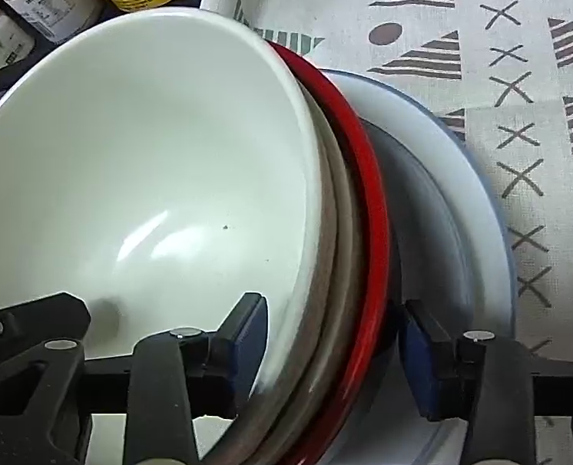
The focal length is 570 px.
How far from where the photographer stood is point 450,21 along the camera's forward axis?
10.24 inches

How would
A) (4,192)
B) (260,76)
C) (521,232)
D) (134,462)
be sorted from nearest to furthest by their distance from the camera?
(134,462) → (260,76) → (4,192) → (521,232)

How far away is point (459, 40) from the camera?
0.254m

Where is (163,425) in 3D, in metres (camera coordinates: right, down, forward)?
(-0.016, 0.026, 0.072)

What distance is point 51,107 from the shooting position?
0.586ft

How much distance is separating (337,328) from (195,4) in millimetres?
262

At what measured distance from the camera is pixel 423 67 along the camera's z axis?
258 millimetres

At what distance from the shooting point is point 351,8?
29.1 cm

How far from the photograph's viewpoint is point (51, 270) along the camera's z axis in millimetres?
200

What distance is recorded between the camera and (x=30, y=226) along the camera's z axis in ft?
0.635

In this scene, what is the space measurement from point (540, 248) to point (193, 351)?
157mm

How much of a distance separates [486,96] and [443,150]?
6.7cm

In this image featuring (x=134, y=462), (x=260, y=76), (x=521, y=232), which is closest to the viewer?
(x=134, y=462)

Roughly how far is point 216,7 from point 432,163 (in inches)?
6.42

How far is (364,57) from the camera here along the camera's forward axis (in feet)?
0.903

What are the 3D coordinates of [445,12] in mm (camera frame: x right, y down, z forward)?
(79, -109, 262)

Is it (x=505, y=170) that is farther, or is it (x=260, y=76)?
(x=505, y=170)

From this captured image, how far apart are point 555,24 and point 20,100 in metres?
0.231

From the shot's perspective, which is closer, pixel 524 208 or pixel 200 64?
pixel 200 64

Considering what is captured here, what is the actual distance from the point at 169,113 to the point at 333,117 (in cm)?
6.4

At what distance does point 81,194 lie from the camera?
0.198 metres

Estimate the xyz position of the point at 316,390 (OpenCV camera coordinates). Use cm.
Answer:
(0.6, 3.2, 11.3)

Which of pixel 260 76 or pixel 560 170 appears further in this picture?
pixel 560 170
